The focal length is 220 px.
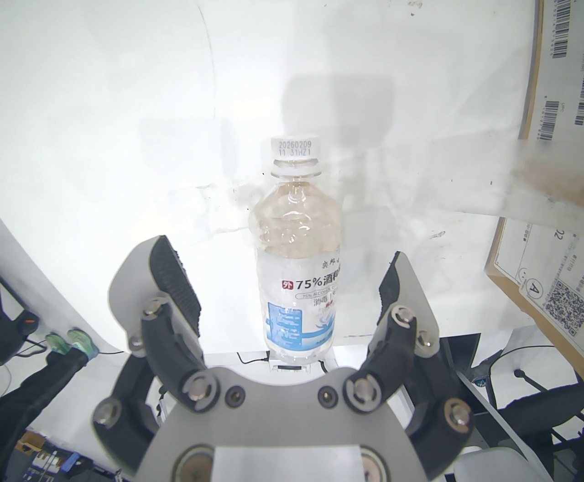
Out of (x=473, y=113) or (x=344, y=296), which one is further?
(x=344, y=296)

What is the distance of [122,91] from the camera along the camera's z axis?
146mm

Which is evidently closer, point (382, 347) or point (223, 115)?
point (382, 347)

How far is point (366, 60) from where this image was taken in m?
0.129

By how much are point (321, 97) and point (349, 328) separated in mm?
237

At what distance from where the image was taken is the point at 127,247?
0.219 m

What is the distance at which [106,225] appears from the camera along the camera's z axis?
8.13 inches

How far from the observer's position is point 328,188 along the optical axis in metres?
0.173

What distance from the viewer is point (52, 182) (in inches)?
7.33

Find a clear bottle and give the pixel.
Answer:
[296,282]

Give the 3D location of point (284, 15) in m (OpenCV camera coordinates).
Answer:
(0.000, -0.135, 0.120)

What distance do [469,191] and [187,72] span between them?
0.224 m

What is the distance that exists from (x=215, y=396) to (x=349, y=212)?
160 mm

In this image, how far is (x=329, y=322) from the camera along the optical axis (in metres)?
0.171

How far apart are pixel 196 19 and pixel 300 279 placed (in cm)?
17.4

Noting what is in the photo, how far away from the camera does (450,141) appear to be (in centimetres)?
14.8

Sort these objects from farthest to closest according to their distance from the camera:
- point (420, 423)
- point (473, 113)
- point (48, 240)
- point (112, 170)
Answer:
point (48, 240)
point (112, 170)
point (473, 113)
point (420, 423)

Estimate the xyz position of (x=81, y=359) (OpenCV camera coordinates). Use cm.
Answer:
(-129.2, 74.2, 129.4)
